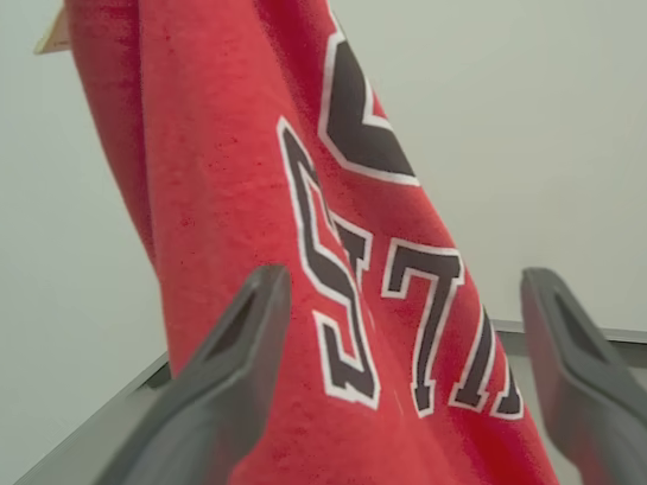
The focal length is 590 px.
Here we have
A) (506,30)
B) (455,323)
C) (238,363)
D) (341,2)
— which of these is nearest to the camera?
(238,363)

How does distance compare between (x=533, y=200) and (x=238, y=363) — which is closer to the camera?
(x=238, y=363)

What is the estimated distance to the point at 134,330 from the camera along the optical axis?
0.953m

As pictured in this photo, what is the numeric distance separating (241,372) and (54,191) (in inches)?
32.17

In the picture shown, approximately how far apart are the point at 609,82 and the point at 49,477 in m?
0.974

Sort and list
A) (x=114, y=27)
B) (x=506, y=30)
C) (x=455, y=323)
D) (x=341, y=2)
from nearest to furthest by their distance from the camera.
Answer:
(x=114, y=27)
(x=455, y=323)
(x=506, y=30)
(x=341, y=2)

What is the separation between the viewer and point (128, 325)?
944mm

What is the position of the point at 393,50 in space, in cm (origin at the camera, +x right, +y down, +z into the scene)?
(9.7, -26.6, 79.7)

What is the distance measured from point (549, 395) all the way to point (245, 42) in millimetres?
111

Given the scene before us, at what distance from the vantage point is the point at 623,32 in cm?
66.1

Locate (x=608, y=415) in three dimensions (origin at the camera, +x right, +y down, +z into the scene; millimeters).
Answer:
(38, 24, 75)

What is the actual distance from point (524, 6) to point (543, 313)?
71.0 centimetres

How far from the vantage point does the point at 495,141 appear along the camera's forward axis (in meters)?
0.787

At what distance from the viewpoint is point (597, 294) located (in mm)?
808

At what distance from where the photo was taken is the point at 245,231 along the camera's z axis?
0.141 m

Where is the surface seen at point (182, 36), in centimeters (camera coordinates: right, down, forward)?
(-3.4, -5.0, 14.3)

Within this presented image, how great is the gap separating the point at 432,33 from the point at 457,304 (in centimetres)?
65.3

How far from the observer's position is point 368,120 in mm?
172

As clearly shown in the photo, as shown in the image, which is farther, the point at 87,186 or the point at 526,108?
the point at 87,186

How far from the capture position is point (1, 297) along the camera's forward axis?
0.763m

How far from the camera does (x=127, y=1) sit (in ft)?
0.487

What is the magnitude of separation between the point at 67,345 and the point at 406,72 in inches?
23.93

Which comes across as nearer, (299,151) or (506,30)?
(299,151)
